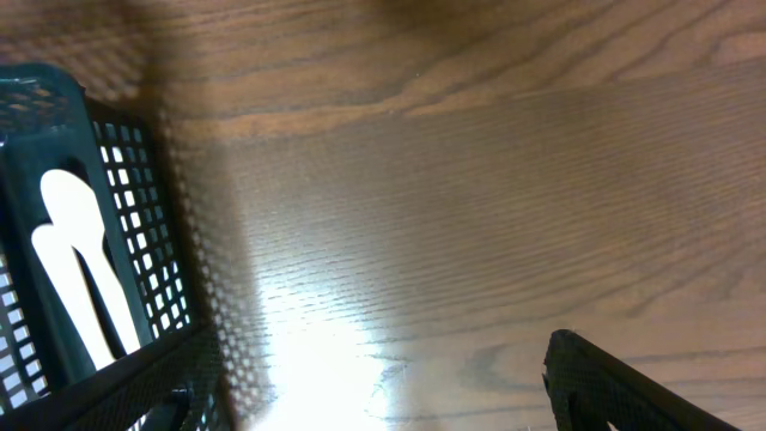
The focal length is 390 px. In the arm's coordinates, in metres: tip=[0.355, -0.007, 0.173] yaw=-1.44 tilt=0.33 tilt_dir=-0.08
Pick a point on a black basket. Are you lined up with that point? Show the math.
Black basket: at (65, 133)
Spot straight below the gripper: (361, 234)
Error right in the picture ≈ -0.194 m
Error up in the picture ≈ 0.068 m
Picture right, in the arm's axes = (cos(yaw), sin(yaw)) = (cos(-1.44), sin(-1.44)) = (0.130, -0.991)
Picture up, in the arm's axes = (-sin(yaw), cos(yaw)) = (0.991, 0.130)
Move = error right × picture right + error up × picture up = -0.194 × (0.130, -0.991) + 0.068 × (0.991, 0.130) = (0.042, 0.201) m
Goal = tip + move = (0.355, -0.007) + (0.042, 0.201) = (0.397, 0.194) m
Distance to move = √(0.042² + 0.201²) = 0.205 m
Lined up (within 0.02 m)? 0.205 ≥ 0.02, so no
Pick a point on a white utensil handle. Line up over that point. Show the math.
White utensil handle: at (54, 250)
Spot straight below the gripper: (361, 234)
Error right in the picture ≈ -0.203 m
Error up in the picture ≈ -0.009 m
Picture right, in the arm's axes = (cos(yaw), sin(yaw)) = (cos(-1.44), sin(-1.44)) = (0.130, -0.991)
Picture up, in the arm's axes = (-sin(yaw), cos(yaw)) = (0.991, 0.130)
Move = error right × picture right + error up × picture up = -0.203 × (0.130, -0.991) + (-0.009) × (0.991, 0.130) = (-0.035, 0.200) m
Goal = tip + move = (0.355, -0.007) + (-0.035, 0.200) = (0.320, 0.193) m
Distance to move = √((-0.035)² + 0.200²) = 0.203 m
Lined up already (within 0.02 m)? 0.203 ≥ 0.02, so no
